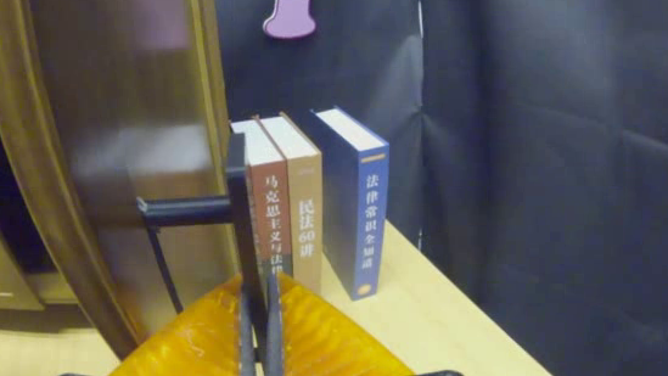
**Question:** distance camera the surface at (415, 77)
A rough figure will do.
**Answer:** 94 cm

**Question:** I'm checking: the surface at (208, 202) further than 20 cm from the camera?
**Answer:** no

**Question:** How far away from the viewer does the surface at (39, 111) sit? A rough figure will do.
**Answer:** 7 cm

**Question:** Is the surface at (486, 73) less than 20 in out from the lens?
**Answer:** no

